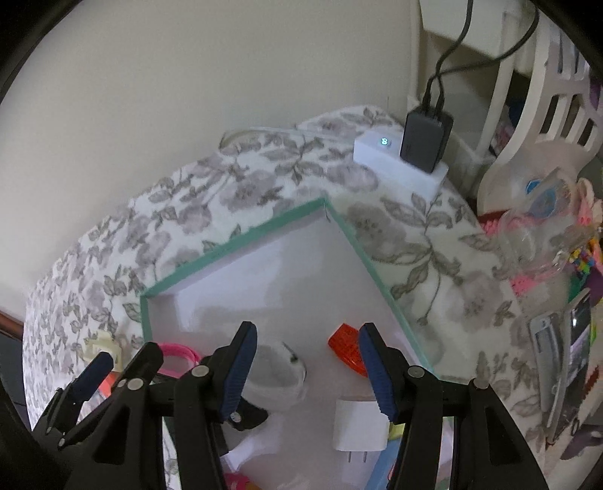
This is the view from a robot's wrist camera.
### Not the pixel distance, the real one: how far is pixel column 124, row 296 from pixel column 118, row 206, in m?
0.227 meters.

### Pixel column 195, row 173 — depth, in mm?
324 millimeters.

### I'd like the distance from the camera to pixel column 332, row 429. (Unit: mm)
157 millimeters.

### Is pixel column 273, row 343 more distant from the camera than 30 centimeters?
Nope.

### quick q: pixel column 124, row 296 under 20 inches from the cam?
Yep.

